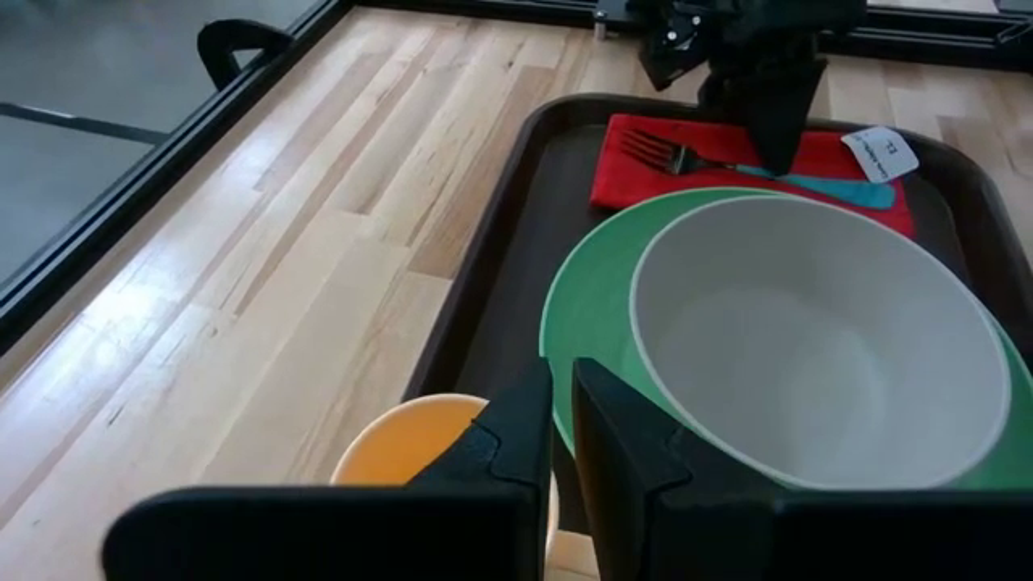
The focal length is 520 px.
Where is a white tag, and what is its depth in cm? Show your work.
Position in the image: (880, 154)
Edge pixels: (867, 130), (897, 176)
Apparent span = sqrt((897 - 867)^2 + (176 - 130)^2) = 55 px
True span: about 4.3 cm
Depth = focal length * true span / apparent span = 520 * 4.3 / 55 = 40.7 cm
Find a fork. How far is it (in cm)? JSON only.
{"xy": [840, 189], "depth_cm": 39.4}
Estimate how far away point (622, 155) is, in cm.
42.8
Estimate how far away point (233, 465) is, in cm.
29.7
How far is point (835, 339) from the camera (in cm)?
30.9
